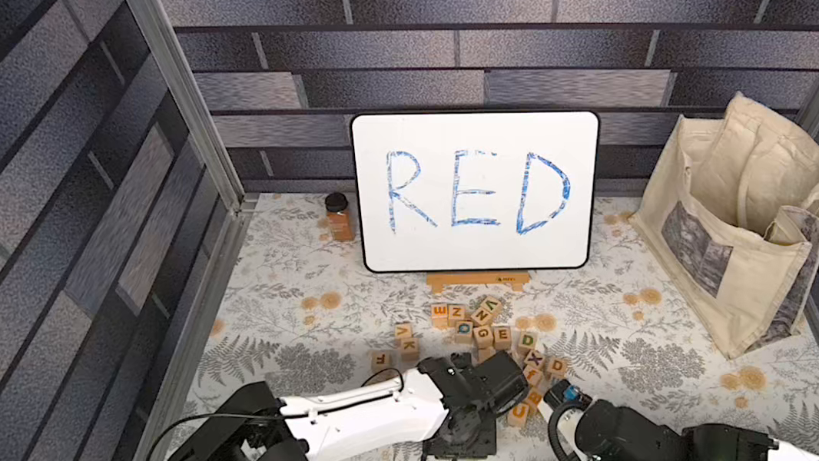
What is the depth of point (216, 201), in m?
1.222
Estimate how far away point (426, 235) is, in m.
1.009
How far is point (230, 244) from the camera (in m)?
1.186
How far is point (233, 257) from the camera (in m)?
1.145
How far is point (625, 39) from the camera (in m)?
0.998
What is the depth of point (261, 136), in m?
1.154
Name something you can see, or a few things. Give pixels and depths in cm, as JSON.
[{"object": "beige canvas tote bag", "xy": [732, 209], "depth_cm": 105.4}, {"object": "whiteboard with RED writing", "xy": [437, 191], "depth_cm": 97.9}, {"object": "wooden whiteboard stand", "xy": [437, 280], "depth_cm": 105.8}, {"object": "small brown spice jar", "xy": [339, 218], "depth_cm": 110.1}]
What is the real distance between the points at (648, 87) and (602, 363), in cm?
53.4
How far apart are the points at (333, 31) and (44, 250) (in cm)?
55.5
